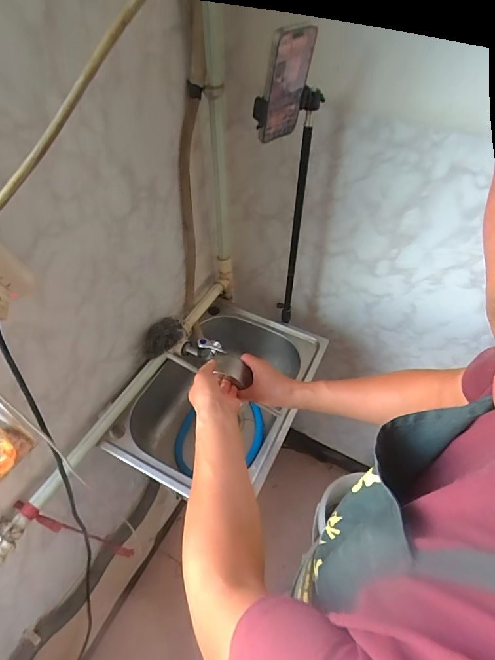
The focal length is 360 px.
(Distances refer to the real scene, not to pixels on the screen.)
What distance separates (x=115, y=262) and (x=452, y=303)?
27.37 inches

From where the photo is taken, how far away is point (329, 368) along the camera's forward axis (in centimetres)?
111.7

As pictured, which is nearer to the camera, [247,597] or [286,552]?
[247,597]

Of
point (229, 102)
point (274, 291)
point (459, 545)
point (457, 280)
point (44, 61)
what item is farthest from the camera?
point (274, 291)

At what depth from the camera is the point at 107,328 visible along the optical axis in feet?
2.189

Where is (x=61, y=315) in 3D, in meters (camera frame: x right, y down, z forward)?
(-0.283, -0.022, 0.555)

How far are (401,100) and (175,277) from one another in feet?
1.732

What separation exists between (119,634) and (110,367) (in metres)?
1.003

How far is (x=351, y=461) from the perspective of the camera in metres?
1.398

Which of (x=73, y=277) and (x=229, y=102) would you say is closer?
(x=73, y=277)

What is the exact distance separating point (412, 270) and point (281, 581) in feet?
3.716

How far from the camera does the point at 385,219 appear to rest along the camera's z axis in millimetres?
747

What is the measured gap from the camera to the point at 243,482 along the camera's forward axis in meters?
0.454

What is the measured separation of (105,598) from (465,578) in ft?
4.467

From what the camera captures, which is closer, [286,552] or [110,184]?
[110,184]

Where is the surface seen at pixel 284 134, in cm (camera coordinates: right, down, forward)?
(5.9, -31.3, 58.4)

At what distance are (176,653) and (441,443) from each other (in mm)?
1312

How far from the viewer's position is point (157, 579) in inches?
48.52

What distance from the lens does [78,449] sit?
661mm

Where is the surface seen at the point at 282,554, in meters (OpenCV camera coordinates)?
(0.125, 0.802, 1.303)

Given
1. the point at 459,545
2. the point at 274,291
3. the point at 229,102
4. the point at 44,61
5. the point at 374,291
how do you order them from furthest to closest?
1. the point at 274,291
2. the point at 374,291
3. the point at 229,102
4. the point at 44,61
5. the point at 459,545

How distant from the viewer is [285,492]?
1374mm

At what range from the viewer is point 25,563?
71.5cm
